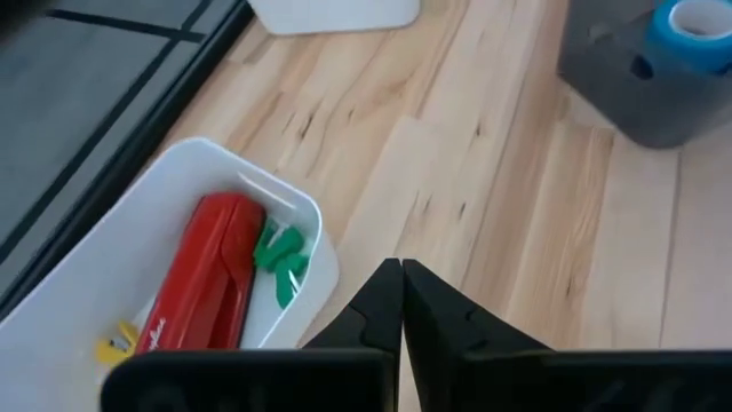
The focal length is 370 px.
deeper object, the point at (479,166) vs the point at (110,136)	point at (110,136)
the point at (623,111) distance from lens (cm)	27.8
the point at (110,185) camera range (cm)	34.5
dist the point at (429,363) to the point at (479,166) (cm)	24.7
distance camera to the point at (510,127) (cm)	31.2
